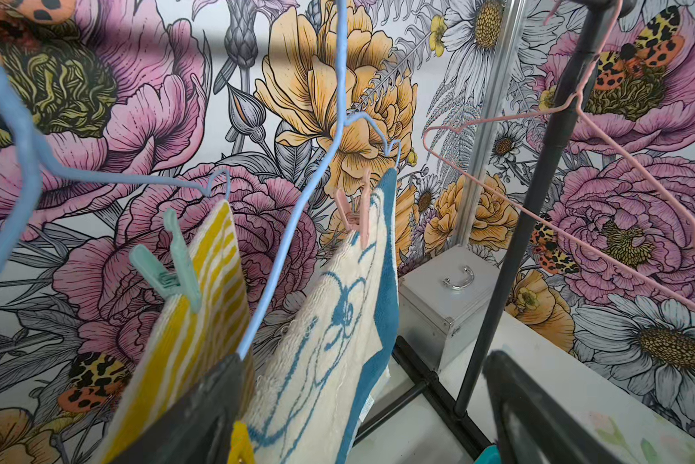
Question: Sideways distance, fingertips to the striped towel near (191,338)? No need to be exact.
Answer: left: 4 inches

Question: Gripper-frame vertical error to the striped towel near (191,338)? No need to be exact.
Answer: down: 2 inches

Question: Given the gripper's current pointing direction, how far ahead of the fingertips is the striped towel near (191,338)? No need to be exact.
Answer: 2 inches

